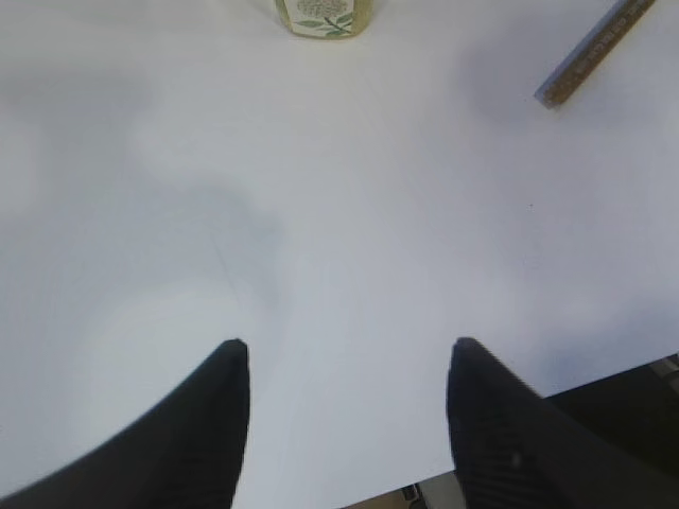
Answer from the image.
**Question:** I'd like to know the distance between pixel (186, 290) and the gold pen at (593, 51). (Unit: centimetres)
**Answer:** Around 29.7 cm.

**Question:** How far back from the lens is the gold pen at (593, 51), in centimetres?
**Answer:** That's 32.7 cm.

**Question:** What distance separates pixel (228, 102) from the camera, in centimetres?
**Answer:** It's roughly 33.7 cm from the lens.

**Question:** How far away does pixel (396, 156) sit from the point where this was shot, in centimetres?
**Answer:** About 33.6 cm.

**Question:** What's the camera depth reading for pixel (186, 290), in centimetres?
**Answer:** It's 33.7 cm away.

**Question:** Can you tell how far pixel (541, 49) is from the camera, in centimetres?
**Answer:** 33.6 cm, roughly.

